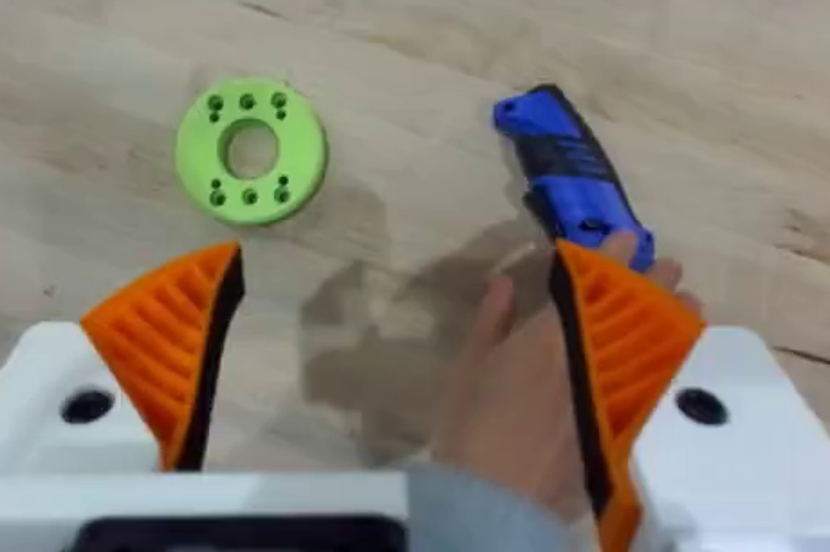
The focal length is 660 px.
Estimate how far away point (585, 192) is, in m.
0.350
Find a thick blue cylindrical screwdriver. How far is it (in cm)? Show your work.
Pixel: (567, 190)
Opposite edges: (531, 208), (610, 164)
Apparent size = sqrt((610 - 531)**2 + (208 - 164)**2) = 90 px
True size ~ 4.8 cm
Depth = focal length * true size / apparent size = 660 * 4.8 / 90 = 35.2 cm
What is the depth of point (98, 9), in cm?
38.7
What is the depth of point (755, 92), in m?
0.413
